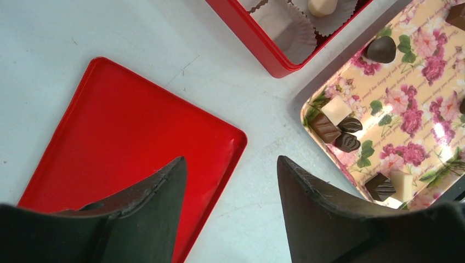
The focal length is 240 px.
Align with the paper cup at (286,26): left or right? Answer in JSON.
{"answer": "right"}

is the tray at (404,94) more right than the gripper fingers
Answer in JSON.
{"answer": true}

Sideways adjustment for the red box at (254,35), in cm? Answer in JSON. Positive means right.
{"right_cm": 2.3}

